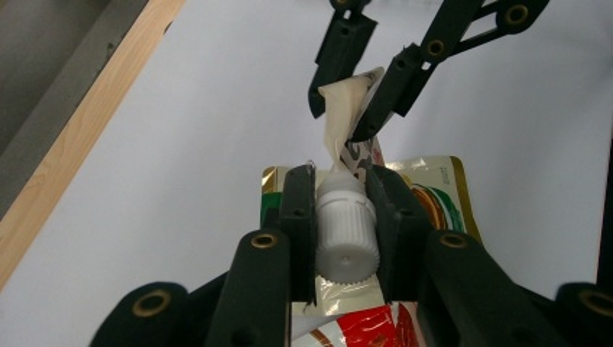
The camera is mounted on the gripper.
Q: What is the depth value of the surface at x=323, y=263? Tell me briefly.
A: About 85 millimetres.
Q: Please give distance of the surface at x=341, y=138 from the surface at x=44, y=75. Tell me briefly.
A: Best guess: 1747 millimetres.
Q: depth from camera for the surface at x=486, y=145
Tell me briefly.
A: Approximately 279 millimetres.
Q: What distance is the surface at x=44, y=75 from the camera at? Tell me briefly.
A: 1350 millimetres from the camera.
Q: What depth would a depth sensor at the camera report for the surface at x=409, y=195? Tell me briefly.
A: It's roughly 84 millimetres from the lens.
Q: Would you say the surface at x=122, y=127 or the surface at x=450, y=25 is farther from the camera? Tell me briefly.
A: It would be the surface at x=122, y=127.
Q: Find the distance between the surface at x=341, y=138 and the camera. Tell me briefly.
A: Its depth is about 104 millimetres.
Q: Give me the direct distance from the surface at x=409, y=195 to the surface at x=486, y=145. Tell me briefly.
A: Looks like 237 millimetres.
